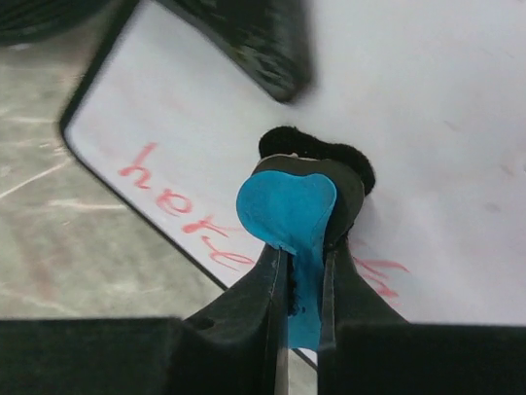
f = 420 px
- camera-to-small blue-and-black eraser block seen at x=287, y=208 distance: 12.1 cm
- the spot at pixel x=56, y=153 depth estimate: 27.1 cm
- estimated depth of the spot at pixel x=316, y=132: 13.3 cm
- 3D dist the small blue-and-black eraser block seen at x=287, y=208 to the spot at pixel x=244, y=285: 2.9 cm
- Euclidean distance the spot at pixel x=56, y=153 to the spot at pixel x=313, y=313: 20.7 cm
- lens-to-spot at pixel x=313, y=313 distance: 12.8 cm
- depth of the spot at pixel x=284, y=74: 10.9 cm
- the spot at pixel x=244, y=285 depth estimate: 10.0 cm
